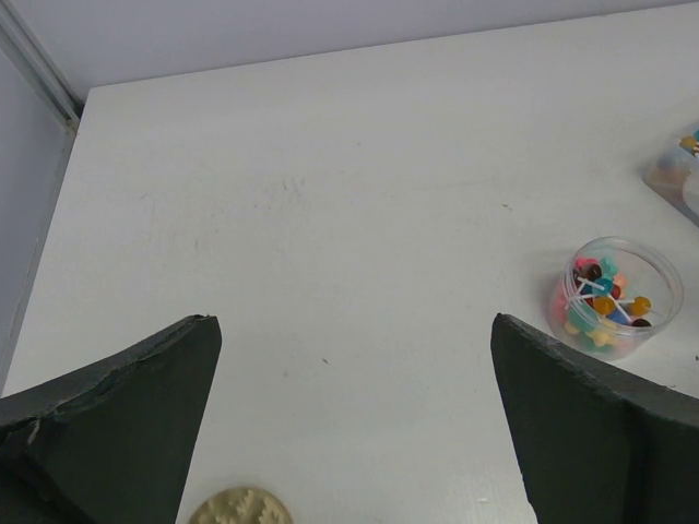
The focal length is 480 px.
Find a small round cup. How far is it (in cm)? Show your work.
Position in the image: (615, 302)
Endpoints: (564, 274), (665, 325)
Span in pixels = √((665 − 564)² + (325 − 274)²) = 113 px
Physical span ≈ 8.5 cm
Depth = focal length × physical span / span in pixels = 480 × 8.5 / 113 = 36.1 cm
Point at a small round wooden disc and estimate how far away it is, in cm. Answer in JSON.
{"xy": [256, 501], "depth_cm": 35.0}
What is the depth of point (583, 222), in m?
0.457
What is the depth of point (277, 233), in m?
0.487
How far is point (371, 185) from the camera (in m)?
0.507
